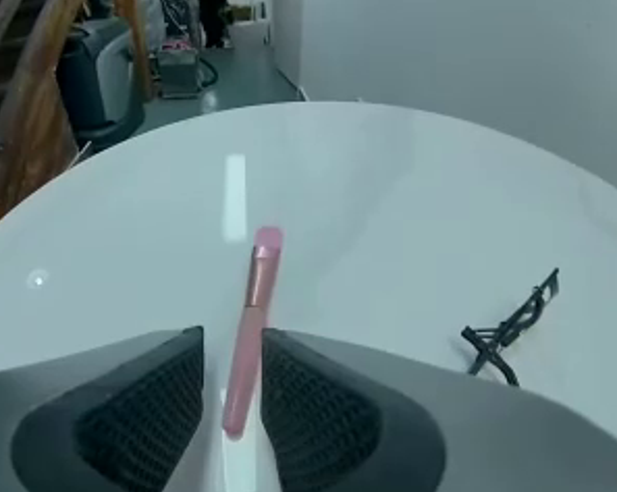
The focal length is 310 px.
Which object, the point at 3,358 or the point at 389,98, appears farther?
the point at 389,98

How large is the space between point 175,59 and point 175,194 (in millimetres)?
2290

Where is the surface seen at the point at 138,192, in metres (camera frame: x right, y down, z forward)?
(-0.126, -0.037, 0.208)

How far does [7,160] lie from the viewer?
0.786m

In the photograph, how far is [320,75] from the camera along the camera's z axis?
1.633 metres

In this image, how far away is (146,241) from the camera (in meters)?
0.178

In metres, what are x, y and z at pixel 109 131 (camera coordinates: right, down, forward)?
(-1.119, -0.625, 1.459)

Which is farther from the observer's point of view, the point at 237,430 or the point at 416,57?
the point at 416,57

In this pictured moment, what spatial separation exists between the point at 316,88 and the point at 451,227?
71.75 inches

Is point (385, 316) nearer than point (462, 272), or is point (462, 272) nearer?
point (385, 316)

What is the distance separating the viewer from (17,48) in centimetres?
78.2

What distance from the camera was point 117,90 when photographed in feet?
4.672

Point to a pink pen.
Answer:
(248,331)

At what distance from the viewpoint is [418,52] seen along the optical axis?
717 mm

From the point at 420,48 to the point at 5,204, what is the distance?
144.4 cm

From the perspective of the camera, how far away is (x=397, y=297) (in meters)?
0.169

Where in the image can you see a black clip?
[512, 324]

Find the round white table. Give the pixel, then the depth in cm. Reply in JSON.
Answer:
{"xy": [404, 196], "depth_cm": 22.5}

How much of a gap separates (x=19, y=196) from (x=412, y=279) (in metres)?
1.362

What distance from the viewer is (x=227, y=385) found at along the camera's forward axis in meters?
0.141
